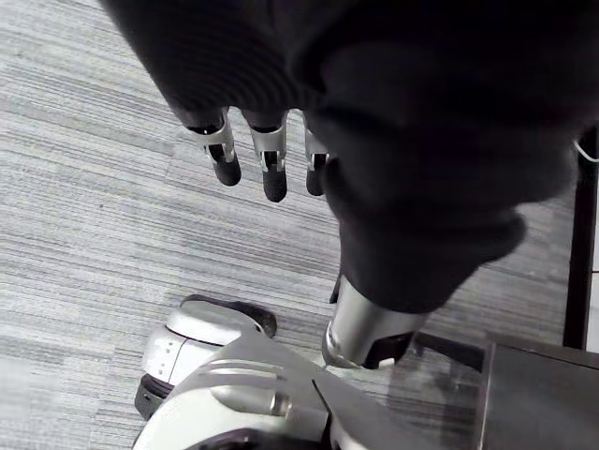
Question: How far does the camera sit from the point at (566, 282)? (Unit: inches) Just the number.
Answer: 29.3

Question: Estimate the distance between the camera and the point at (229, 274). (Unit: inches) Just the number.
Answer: 23.1

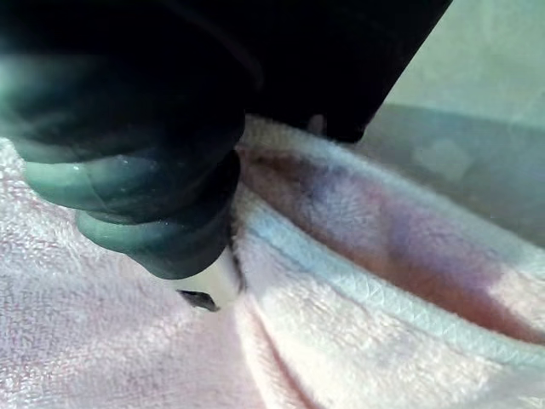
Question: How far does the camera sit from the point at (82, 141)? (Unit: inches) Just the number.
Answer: 1.8

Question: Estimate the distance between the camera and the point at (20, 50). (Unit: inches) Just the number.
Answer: 1.4

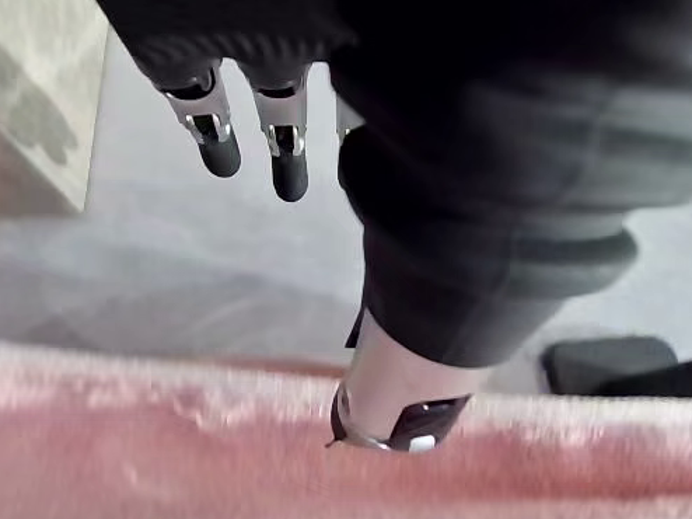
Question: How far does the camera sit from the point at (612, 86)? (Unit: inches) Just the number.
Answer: 2.2

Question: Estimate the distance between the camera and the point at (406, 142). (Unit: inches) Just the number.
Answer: 2.7

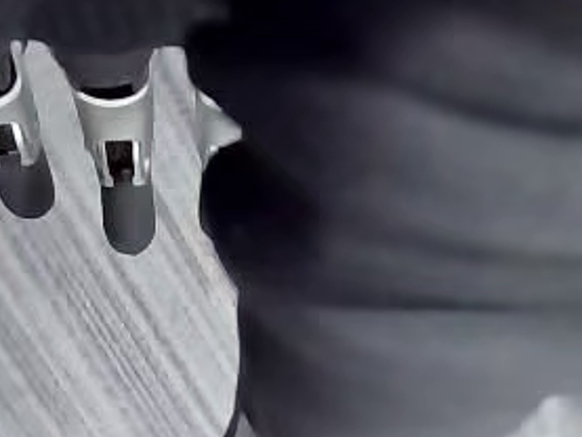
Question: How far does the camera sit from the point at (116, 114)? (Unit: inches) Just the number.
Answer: 6.2

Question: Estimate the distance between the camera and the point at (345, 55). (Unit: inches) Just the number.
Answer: 2.6

